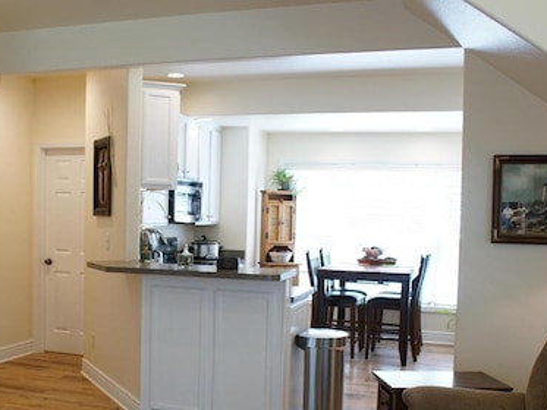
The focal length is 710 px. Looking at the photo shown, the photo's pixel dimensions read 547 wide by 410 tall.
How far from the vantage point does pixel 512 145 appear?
3.96 meters

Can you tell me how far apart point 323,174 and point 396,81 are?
254 cm

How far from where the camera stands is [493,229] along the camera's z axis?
3.97 meters

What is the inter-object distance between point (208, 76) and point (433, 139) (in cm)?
310

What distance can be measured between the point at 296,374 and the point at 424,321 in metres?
4.01

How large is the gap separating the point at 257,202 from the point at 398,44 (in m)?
4.87

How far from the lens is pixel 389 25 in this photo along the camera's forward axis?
13.6ft

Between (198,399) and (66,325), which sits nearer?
(198,399)

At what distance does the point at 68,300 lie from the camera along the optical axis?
261 inches

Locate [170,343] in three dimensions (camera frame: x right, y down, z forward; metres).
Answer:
(-0.67, 0.91, 4.57)

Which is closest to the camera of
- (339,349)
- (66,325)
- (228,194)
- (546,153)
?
(546,153)

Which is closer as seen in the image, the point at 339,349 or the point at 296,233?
the point at 339,349

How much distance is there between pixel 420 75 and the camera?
21.7 ft

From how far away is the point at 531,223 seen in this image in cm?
392

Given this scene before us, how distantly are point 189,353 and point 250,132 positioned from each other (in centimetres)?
425

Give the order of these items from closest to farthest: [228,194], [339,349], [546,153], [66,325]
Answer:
[546,153] → [339,349] → [66,325] → [228,194]

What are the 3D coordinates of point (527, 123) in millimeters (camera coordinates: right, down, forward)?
(1345, -429, 3943)

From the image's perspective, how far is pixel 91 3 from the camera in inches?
162

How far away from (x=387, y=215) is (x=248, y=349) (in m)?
4.69

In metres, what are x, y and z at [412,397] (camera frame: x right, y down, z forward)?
(0.61, 0.84, 3.13)

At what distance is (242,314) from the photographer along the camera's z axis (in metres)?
4.43

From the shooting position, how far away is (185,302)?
4.54 m

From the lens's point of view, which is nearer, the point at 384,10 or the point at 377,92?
the point at 384,10
